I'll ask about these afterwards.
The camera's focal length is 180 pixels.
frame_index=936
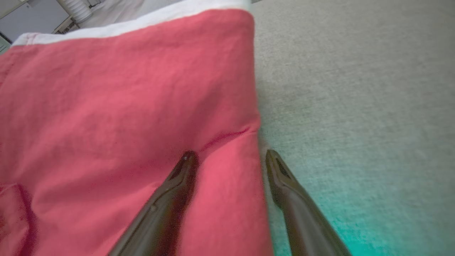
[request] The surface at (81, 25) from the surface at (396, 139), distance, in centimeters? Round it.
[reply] about 347 cm
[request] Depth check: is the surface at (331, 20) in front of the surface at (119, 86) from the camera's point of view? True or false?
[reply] false
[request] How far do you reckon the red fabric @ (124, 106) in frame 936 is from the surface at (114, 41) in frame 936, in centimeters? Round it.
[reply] about 4 cm
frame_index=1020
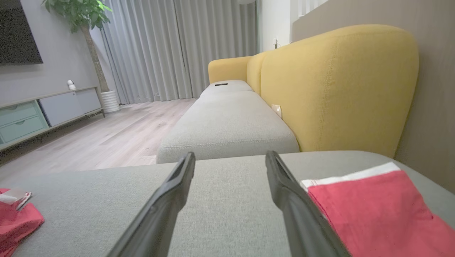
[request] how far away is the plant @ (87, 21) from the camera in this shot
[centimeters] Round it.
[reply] about 261 cm
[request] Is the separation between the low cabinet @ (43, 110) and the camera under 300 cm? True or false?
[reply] true
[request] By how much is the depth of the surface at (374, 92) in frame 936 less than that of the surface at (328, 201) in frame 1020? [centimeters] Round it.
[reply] 11 cm
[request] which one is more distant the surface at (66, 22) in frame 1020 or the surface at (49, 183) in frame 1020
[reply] the surface at (66, 22) in frame 1020
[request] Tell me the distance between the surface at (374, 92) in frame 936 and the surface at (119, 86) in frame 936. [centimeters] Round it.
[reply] about 14 cm
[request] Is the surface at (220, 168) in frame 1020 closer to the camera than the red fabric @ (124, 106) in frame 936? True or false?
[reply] false
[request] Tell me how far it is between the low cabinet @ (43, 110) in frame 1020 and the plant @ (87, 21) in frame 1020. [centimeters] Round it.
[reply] about 174 cm
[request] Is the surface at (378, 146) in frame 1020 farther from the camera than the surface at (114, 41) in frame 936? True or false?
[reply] true
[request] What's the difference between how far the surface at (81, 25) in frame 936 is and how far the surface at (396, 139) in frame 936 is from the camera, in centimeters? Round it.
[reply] about 222 cm
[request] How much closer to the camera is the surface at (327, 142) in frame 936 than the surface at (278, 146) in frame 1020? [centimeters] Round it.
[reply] 55 cm
